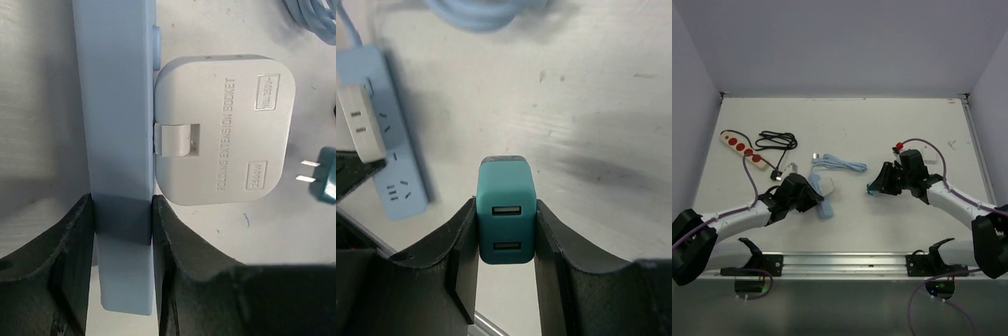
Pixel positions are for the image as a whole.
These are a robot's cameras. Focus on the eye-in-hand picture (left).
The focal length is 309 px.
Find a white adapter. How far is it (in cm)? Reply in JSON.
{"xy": [225, 127], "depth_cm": 12.1}
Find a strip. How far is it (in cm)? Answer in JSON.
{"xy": [113, 76], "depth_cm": 11.0}
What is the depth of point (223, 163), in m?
0.13
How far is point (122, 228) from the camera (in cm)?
13.6
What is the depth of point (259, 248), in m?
0.33
